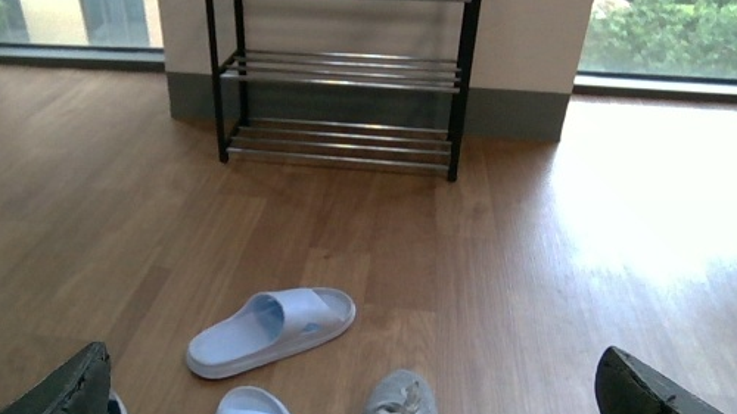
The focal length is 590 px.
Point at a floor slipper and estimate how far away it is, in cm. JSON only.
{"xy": [277, 326], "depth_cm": 78.5}
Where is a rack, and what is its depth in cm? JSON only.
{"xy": [369, 143], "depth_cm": 137.4}
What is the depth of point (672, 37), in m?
1.691
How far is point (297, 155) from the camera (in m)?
1.309
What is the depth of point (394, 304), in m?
0.876
